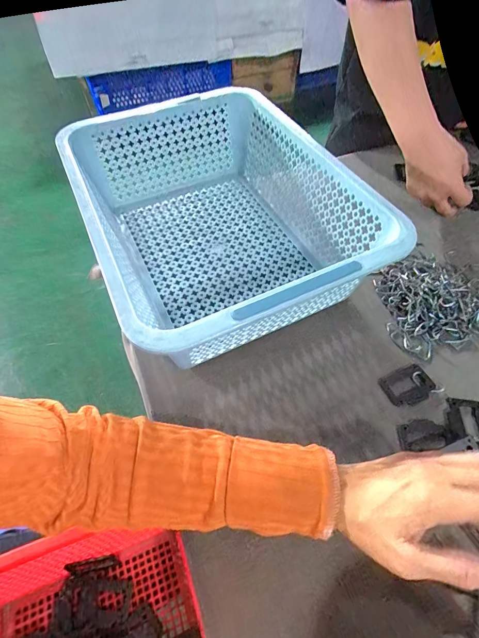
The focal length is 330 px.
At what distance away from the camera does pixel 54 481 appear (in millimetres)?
233

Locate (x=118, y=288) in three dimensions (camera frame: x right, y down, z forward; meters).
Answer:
(-0.106, -0.027, 0.286)

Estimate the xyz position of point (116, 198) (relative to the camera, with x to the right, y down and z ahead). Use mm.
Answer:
(-198, -196, 529)

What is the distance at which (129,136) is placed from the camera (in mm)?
479

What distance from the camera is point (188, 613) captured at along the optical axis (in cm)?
34.8

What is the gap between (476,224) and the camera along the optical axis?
0.515 metres

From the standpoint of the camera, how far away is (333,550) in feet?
0.890

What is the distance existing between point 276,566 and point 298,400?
14.6 cm

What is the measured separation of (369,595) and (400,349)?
0.237 meters

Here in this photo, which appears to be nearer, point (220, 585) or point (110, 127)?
point (220, 585)

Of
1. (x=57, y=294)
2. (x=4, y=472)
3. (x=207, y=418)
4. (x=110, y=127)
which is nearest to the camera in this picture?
(x=4, y=472)

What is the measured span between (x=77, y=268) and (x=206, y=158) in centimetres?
102.4

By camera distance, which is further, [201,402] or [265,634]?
[201,402]

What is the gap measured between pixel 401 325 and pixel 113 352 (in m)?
1.040

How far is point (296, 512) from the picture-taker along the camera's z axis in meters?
0.241

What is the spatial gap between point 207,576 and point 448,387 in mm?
300

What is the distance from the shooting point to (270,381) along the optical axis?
1.187ft

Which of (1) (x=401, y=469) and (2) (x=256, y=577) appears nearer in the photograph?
(1) (x=401, y=469)

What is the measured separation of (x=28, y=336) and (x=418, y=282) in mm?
1236

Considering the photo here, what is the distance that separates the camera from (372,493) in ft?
0.757

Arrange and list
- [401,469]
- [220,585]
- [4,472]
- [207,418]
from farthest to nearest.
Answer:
[207,418] → [220,585] → [401,469] → [4,472]

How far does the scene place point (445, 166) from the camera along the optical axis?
1.463 ft

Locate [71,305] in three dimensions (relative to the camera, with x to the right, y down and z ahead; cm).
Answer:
(-65.6, -5.3, 127.8)
